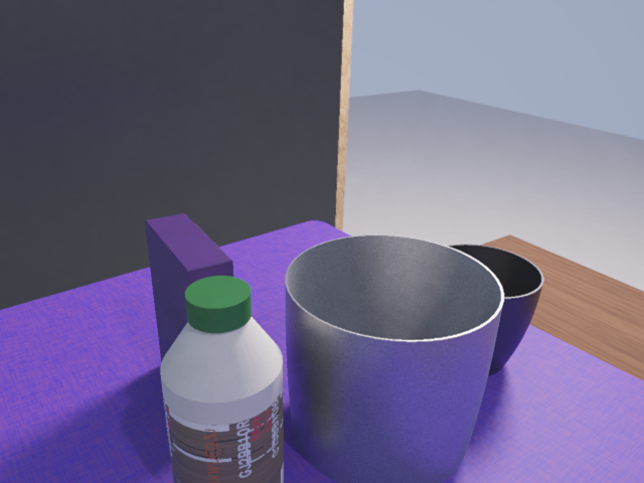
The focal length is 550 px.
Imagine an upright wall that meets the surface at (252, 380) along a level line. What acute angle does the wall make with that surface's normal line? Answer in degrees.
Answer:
57
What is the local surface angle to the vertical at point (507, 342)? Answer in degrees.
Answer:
12
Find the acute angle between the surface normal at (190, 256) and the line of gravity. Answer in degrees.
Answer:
0
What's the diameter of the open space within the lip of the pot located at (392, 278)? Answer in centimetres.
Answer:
12
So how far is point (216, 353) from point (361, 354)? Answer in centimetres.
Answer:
7
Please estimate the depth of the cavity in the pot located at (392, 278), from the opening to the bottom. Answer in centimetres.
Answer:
10
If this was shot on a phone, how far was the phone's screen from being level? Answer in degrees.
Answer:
65
